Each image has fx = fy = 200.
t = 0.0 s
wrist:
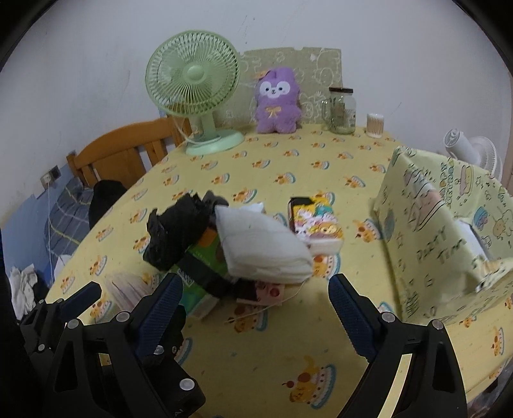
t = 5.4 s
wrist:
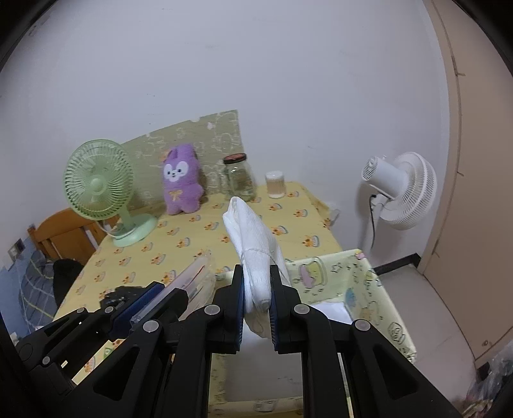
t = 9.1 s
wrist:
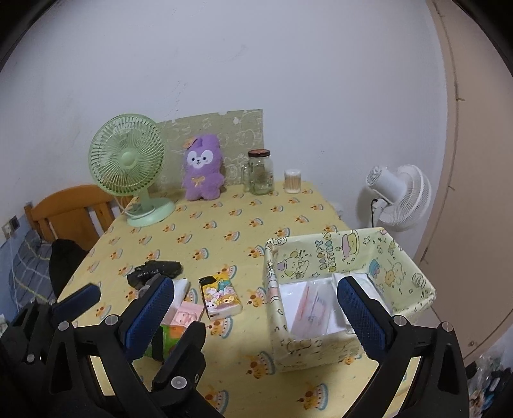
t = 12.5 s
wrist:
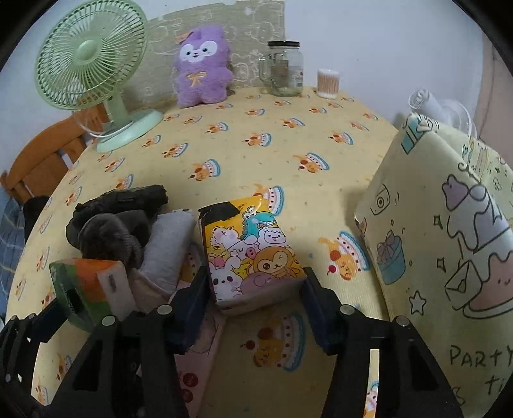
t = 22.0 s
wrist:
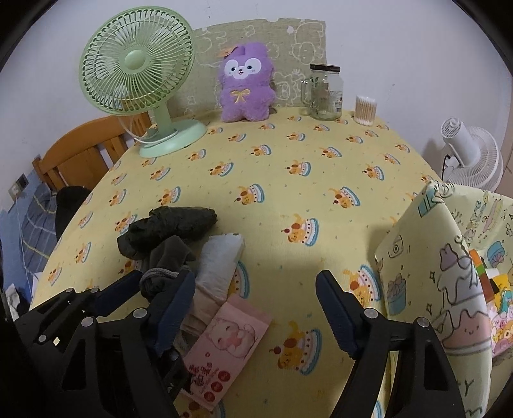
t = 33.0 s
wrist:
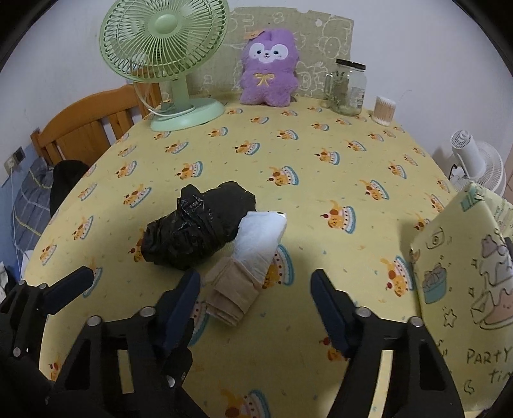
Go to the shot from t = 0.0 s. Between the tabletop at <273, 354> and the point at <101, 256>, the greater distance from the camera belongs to the point at <101, 256>.
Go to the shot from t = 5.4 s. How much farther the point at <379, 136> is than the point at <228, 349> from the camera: 55.4 cm.
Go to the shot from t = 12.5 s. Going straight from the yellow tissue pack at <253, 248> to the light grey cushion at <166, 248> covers 6.3 cm.
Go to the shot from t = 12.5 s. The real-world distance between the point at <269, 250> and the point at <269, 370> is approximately 7.1 cm.
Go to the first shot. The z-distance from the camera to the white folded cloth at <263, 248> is 14.7 cm.
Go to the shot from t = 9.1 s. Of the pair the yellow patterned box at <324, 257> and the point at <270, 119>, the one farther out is the point at <270, 119>.
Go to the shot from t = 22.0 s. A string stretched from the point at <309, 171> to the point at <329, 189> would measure 4.5 cm.
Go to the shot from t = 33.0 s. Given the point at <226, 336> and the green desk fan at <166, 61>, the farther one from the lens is the green desk fan at <166, 61>.
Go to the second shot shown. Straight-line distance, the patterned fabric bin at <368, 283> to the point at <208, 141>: 61.1 cm.
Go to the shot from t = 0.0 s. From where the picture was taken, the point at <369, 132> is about 47.6 cm away.
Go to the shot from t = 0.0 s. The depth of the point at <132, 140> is 69.4 cm.
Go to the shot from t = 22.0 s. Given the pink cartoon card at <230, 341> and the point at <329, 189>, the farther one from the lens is the point at <329, 189>.
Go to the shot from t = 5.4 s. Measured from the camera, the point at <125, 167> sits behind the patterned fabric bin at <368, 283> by 23.2 cm.
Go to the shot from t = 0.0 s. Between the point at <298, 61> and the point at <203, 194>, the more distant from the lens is the point at <298, 61>.
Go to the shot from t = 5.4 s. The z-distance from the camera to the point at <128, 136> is 55.9 cm.
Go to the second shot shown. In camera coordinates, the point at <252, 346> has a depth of 21.0 cm.
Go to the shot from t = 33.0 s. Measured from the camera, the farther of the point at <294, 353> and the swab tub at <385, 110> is the swab tub at <385, 110>.
